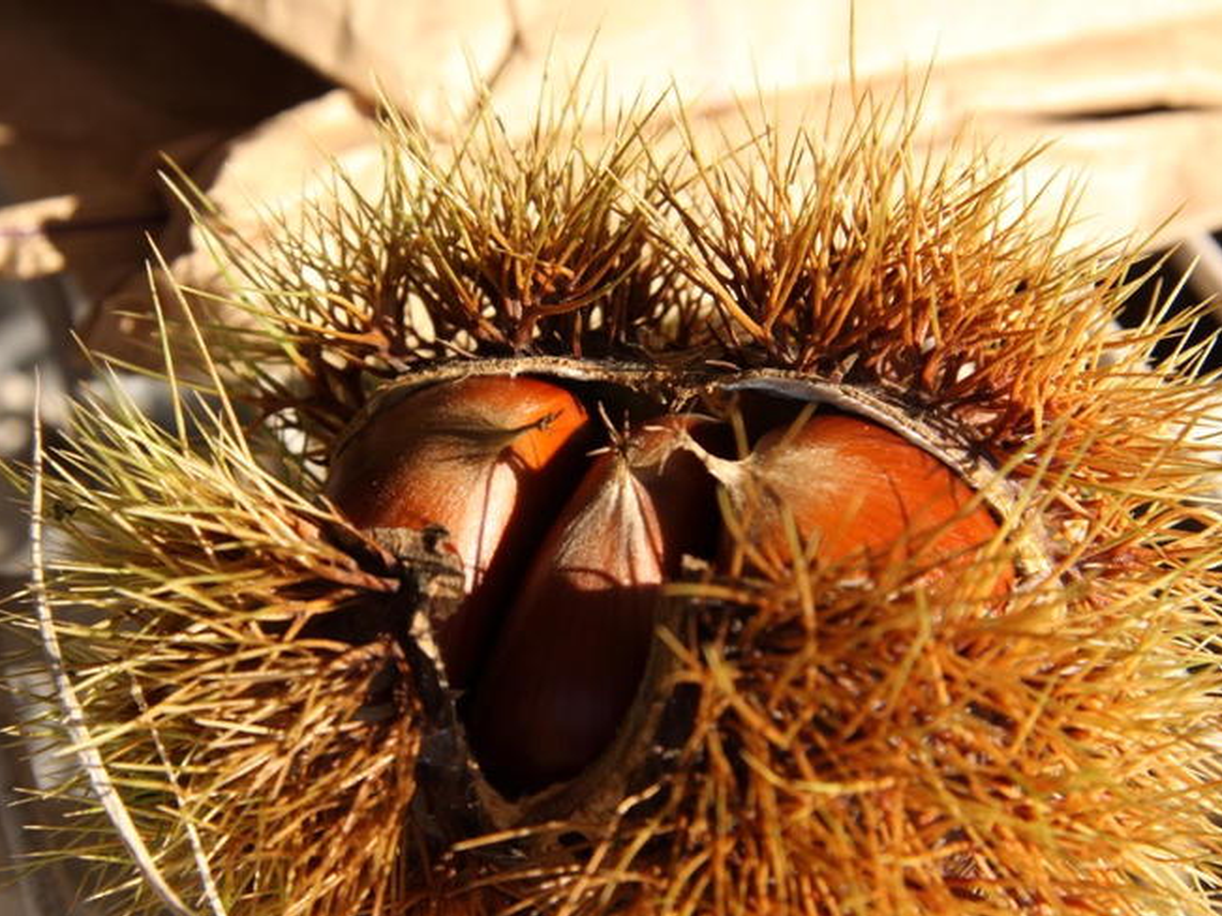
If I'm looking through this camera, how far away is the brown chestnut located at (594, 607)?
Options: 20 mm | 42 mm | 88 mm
88 mm
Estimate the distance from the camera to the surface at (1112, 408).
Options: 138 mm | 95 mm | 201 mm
95 mm
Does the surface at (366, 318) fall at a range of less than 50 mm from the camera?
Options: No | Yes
No
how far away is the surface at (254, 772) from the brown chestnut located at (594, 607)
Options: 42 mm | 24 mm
24 mm
